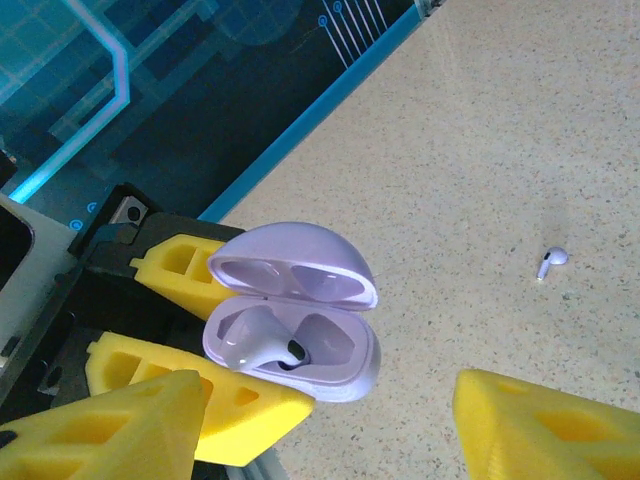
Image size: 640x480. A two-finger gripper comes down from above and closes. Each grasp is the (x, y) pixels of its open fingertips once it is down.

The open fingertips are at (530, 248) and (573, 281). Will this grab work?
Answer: Yes

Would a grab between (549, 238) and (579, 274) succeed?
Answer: Yes

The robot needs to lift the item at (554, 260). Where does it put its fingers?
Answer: [[537, 249], [563, 276]]

